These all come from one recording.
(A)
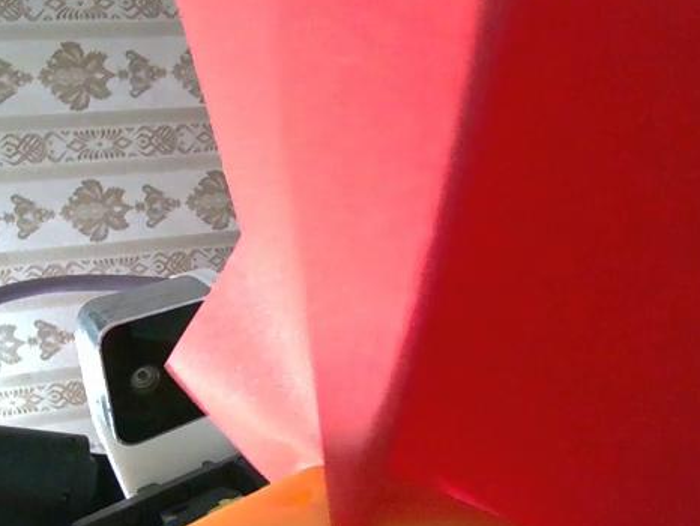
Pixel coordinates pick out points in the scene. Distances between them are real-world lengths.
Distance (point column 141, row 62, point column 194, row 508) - 55.8 cm
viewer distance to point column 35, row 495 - 22.1 cm
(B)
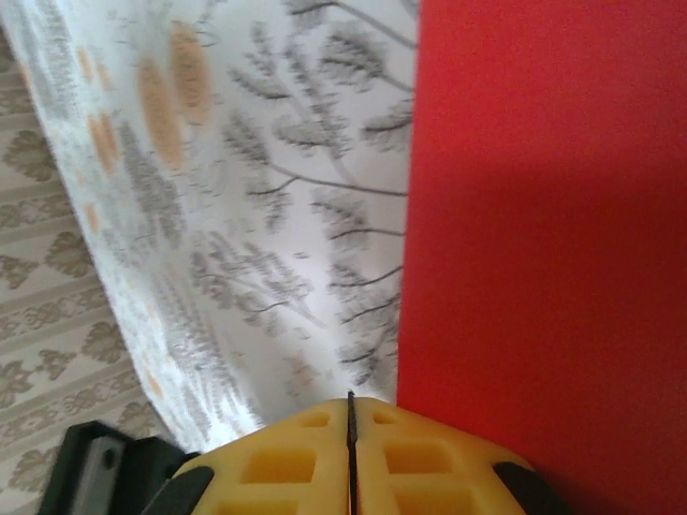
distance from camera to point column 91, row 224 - 46.1 cm
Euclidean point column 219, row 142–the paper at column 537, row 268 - 10.1 cm
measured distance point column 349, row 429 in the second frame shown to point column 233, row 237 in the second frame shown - 8.5 cm
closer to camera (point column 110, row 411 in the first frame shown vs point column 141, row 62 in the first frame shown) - Point column 110, row 411 in the first frame shown
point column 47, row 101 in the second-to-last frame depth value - 60.3 cm
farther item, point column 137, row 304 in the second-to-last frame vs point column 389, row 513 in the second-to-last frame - Point column 137, row 304 in the second-to-last frame
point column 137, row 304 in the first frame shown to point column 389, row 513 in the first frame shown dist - 12.8 cm
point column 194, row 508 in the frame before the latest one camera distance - 17.5 cm
